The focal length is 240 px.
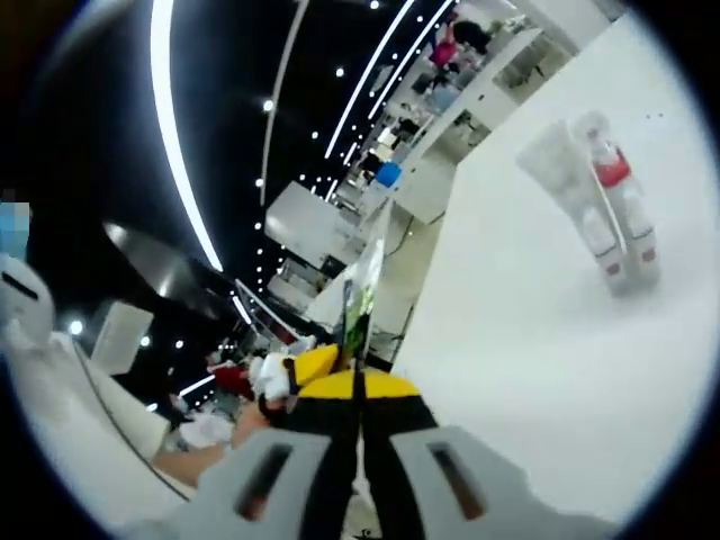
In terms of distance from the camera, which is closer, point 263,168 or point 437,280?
point 437,280

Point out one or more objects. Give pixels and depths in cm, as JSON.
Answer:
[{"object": "smooth white table", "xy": [540, 360], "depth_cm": 20.3}]

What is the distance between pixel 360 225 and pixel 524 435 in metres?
3.646

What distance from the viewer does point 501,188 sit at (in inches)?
19.48

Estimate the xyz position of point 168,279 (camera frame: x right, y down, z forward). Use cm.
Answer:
(-61.2, 3.7, 55.9)

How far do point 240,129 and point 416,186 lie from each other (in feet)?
7.850

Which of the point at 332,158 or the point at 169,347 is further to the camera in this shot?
the point at 332,158

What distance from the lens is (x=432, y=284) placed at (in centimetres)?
58.2

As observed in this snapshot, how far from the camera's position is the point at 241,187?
335.0 centimetres

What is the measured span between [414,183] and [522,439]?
271.4 cm

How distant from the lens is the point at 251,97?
2091 mm

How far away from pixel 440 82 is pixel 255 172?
327.2cm

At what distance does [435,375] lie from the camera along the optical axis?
368mm

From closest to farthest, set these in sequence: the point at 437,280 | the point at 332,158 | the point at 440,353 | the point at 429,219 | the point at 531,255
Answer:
the point at 531,255, the point at 440,353, the point at 437,280, the point at 429,219, the point at 332,158

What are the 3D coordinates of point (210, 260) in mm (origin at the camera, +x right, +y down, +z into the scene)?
(-2348, -115, 3132)

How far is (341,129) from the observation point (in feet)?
16.114

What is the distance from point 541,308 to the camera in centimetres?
24.2

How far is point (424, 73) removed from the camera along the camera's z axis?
3591 millimetres
